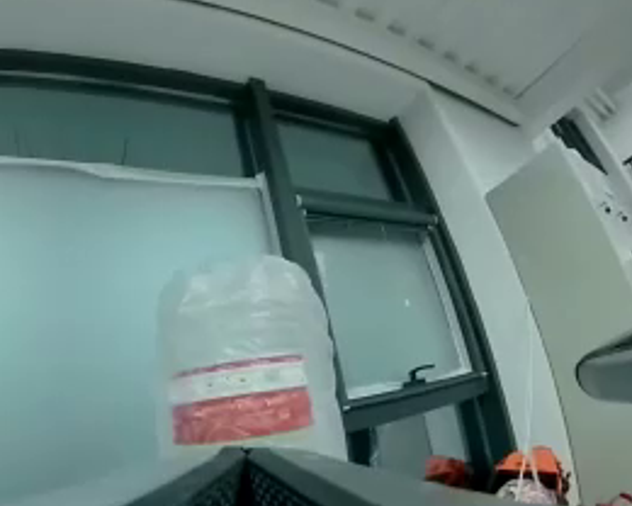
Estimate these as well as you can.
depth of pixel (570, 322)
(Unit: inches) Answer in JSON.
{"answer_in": 54.2}
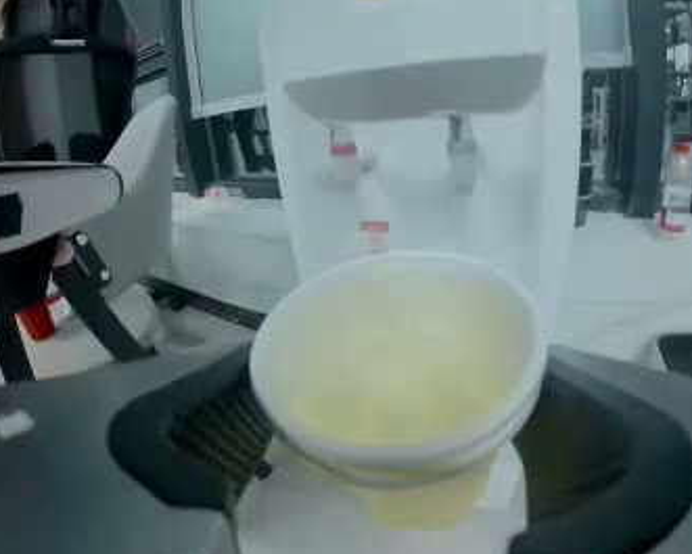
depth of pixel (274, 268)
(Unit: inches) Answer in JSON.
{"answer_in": 37.4}
